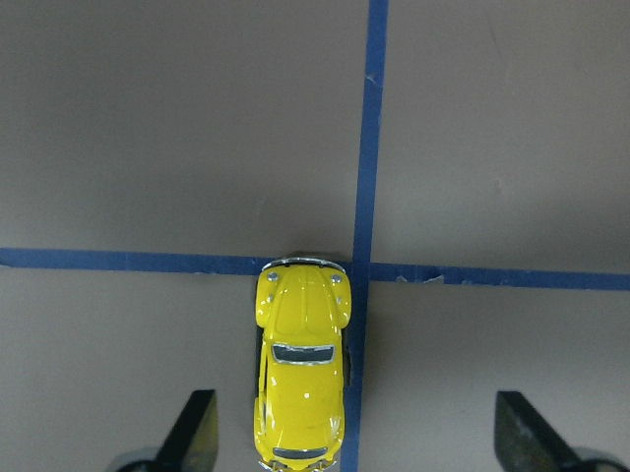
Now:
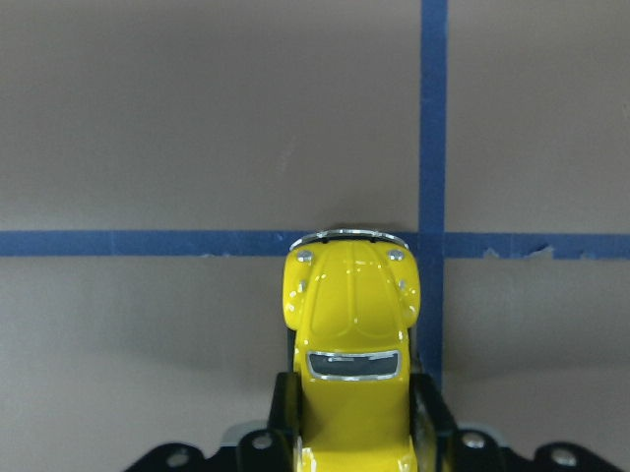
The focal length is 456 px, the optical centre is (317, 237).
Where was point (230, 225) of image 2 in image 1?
[217, 252]
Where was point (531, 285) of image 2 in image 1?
[427, 301]
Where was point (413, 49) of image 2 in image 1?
[355, 133]
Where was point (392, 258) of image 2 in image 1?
[333, 280]
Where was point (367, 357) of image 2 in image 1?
[313, 349]
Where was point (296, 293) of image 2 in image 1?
[266, 302]
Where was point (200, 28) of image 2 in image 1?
[200, 106]
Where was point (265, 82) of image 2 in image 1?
[247, 149]
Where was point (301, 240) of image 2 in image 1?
[270, 264]
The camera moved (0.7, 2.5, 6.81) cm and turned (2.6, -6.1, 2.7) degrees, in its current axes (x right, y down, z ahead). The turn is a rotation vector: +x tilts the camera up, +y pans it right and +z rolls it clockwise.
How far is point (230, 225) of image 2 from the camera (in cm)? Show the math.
In image 1: (217, 252)
Lens distortion: small
With the camera's turn undone = (217, 252) rotated by (-2.6, 6.1, -2.7) degrees = (268, 276)
Parallax in y = 276 − 225 = 51 px
Pixels from centre = 276 − 237 = 39 px
Depth = (focal length × move down − pixels from centre × move ahead) ÷ parallax = (456 × 2.5 − 39 × 6.81) ÷ 51 = (1140 − 265.59) ÷ 51 = 874.41 ÷ 51 = 17.1 cm
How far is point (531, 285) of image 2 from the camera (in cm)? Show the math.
In image 1: (427, 301)
Lens distortion: small
With the camera's turn undone = (427, 301) rotated by (-2.6, 6.1, -2.7) degrees = (485, 318)
Parallax in x = 485 − 531 = -46 px
Pixels from centre = 485 − 317 = 168 px
Depth = (focal length × move right − pixels from centre × move ahead) ÷ parallax = (456 × 0.7 − 168 × 6.81) ÷ (-46) = (319.2 − 1144.08) ÷ (-46) = -824.88 ÷ (-46) = 17.9 cm
